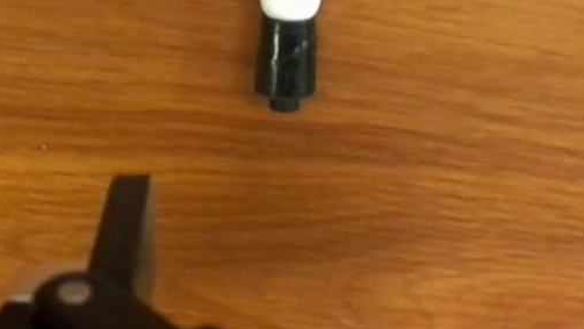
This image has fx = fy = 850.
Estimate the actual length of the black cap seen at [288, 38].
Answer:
28mm.
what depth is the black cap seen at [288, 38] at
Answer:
246mm.
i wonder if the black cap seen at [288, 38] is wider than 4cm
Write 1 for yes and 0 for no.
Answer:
0
